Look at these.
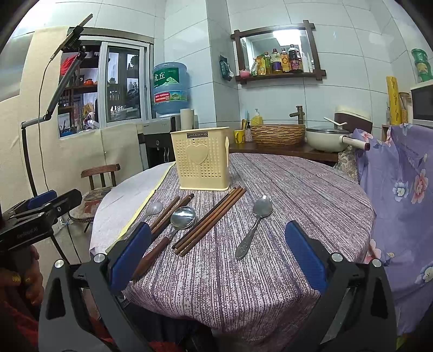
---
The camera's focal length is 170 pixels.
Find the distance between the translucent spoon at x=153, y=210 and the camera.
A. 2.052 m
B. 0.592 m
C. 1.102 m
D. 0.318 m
D.
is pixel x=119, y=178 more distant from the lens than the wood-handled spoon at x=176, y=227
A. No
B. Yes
B.
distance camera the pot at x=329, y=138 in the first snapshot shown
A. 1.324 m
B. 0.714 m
B.
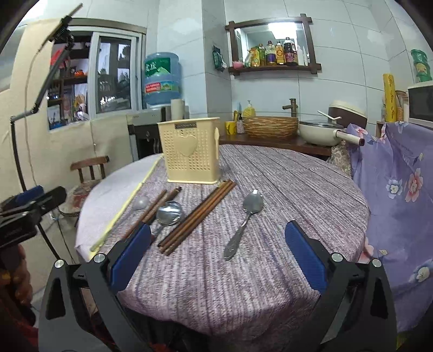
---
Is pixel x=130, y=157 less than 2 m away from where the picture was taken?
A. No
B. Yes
B.
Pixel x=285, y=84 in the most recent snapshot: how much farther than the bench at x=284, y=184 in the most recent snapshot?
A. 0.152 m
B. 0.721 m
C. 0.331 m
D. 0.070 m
B.
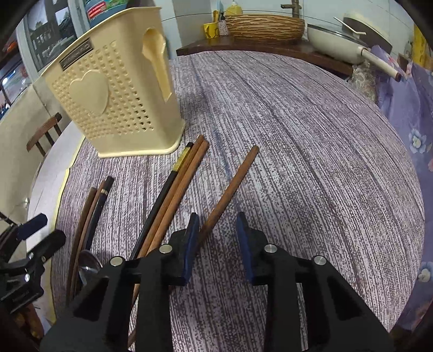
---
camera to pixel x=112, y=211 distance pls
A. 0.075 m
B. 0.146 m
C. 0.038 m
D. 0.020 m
B.
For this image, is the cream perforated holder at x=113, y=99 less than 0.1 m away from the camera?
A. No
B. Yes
A.
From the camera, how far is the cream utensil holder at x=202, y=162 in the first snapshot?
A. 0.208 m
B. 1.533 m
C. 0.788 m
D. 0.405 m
D.
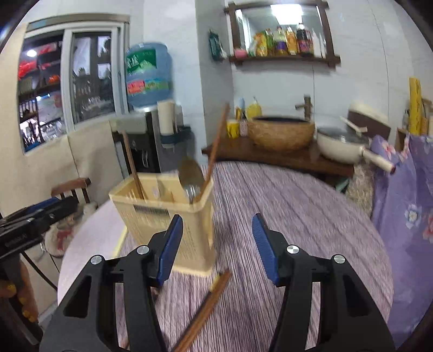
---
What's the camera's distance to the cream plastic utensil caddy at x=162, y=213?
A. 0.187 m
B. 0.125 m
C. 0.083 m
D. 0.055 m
A.
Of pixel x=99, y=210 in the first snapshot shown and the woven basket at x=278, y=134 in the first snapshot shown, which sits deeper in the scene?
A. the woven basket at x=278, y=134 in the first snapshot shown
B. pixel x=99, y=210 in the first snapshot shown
A.
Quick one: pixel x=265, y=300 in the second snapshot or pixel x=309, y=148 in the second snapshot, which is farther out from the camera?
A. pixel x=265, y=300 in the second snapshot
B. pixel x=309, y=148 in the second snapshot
B.
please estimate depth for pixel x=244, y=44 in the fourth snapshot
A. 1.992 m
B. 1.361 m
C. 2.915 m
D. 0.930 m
D.
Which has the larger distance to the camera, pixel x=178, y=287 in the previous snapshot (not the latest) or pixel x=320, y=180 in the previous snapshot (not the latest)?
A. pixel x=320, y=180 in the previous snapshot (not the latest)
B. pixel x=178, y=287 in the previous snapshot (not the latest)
A.
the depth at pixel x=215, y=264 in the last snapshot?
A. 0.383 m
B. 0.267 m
B.
